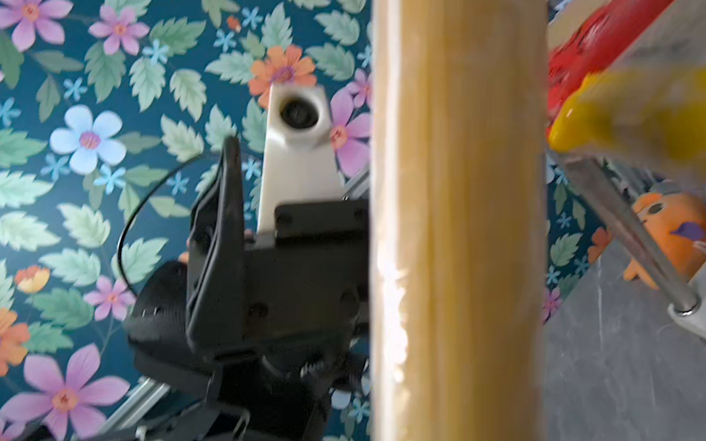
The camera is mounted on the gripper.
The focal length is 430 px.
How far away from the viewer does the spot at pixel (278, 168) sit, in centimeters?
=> Around 26.7 cm
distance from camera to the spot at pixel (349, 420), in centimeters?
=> Around 75.5 cm
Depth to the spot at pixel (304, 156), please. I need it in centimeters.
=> Around 26.9 cm
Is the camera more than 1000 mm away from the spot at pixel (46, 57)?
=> No
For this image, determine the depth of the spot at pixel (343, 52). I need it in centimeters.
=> Around 72.5 cm
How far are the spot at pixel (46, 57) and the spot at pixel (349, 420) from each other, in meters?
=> Around 0.673 m
